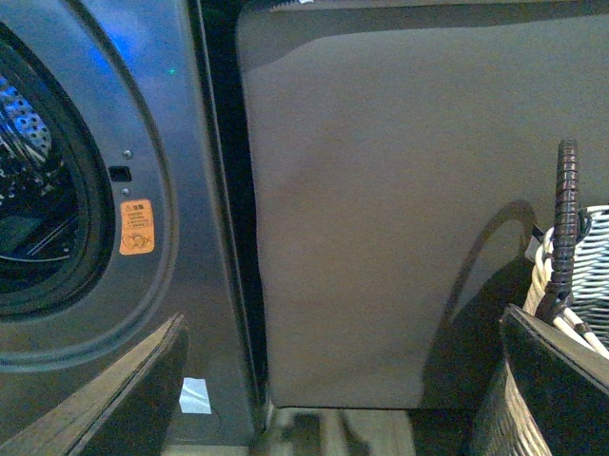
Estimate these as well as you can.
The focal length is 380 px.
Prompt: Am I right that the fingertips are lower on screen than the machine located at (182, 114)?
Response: Yes.

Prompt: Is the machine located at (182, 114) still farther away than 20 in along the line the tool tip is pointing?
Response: No.

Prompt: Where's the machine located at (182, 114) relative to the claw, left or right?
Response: Left.

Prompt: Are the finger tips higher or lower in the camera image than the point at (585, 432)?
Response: Higher.

